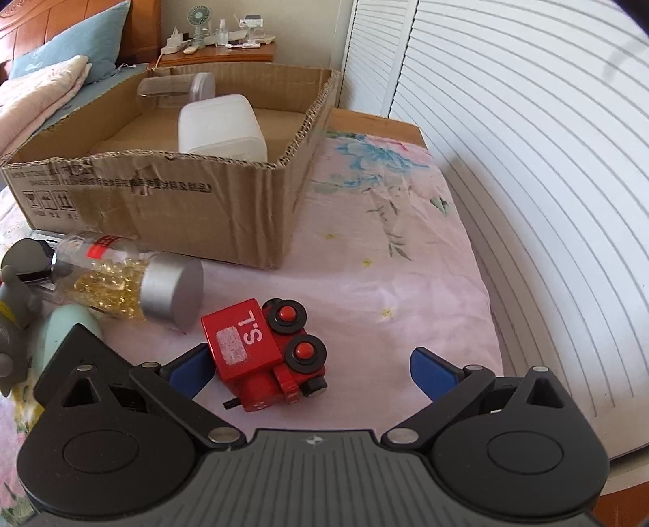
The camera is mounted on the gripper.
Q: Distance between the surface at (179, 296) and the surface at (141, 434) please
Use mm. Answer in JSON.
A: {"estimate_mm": 95}
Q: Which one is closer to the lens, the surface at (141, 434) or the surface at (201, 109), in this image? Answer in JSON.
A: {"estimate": "surface at (141, 434)"}
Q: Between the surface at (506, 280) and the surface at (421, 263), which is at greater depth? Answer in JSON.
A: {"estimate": "surface at (506, 280)"}
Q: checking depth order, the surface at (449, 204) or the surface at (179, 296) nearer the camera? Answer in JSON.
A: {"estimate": "surface at (179, 296)"}
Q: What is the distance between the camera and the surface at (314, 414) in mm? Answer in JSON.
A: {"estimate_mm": 141}
